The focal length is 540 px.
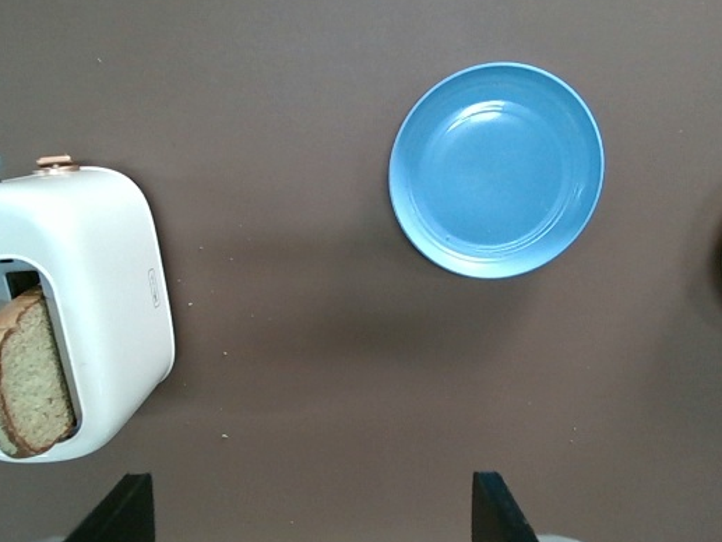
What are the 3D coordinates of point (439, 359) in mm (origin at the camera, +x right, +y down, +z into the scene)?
(83, 95, 580)

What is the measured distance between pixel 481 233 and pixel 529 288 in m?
0.081

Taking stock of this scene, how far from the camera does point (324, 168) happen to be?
0.527 meters

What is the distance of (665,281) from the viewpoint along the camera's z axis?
0.558 metres

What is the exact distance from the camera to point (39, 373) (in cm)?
38.6

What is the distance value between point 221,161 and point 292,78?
0.341ft

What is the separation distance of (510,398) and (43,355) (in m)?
0.452

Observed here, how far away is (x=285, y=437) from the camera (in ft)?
1.982

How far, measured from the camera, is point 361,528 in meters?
0.636

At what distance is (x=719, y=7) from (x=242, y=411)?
1.995 feet

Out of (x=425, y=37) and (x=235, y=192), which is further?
(x=235, y=192)

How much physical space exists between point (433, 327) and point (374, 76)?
0.257m

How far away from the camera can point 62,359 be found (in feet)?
1.337

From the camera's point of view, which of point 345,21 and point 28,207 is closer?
point 28,207

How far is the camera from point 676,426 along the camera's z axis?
0.602 meters

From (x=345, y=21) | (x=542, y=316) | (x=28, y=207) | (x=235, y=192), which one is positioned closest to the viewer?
(x=28, y=207)

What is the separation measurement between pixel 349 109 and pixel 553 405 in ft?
1.255

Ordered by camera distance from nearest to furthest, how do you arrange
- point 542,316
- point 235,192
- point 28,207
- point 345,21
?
point 28,207 → point 345,21 → point 235,192 → point 542,316

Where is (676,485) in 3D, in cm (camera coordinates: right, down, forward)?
(36.3, 24.7, 62.1)

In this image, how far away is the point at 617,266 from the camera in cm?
55.4

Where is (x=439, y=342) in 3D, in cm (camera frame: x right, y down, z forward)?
(8.2, 7.6, 57.5)

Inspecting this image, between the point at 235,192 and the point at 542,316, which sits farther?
the point at 542,316

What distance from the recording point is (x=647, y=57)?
1.648 feet
